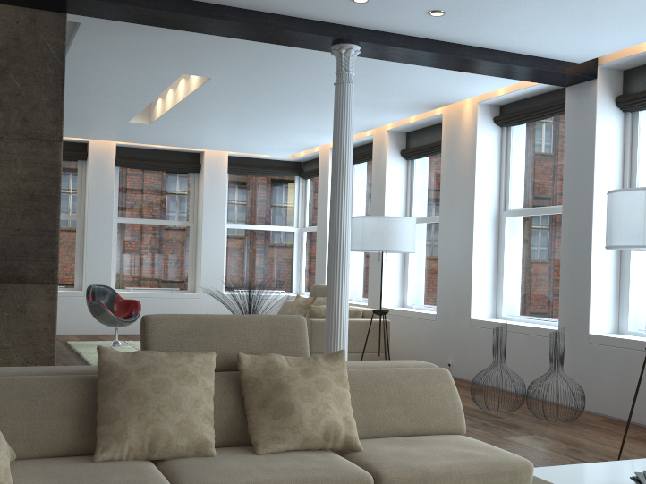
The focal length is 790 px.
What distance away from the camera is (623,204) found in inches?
195

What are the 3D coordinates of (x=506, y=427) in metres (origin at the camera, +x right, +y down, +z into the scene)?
(1.41, 1.42, 6.06)

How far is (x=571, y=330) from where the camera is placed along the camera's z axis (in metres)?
7.10

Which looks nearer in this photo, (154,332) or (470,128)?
(154,332)

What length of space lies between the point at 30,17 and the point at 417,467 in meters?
4.14

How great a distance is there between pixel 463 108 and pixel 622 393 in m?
3.69

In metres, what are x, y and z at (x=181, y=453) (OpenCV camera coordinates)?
(-0.57, 0.85, 3.16)

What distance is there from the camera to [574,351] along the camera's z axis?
7.04m

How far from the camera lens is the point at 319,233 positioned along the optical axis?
12.4m

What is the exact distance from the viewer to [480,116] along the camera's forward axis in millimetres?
8629

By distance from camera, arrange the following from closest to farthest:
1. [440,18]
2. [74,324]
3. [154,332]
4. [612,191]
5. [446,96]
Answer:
1. [154,332]
2. [612,191]
3. [440,18]
4. [446,96]
5. [74,324]

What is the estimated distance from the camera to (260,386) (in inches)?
136

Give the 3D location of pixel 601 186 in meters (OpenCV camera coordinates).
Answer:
(2.43, -0.48, 6.97)

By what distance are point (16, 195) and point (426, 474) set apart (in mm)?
3620

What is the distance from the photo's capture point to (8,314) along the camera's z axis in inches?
213

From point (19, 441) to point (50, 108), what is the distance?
3.10 m

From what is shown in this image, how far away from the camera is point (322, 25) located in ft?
19.4

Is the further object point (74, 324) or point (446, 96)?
point (74, 324)

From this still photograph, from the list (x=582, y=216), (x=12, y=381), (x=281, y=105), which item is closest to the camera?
(x=12, y=381)

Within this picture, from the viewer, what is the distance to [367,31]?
19.9 feet

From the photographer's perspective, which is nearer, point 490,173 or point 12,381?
point 12,381

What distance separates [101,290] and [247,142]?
3049mm

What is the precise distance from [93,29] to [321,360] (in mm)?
3899
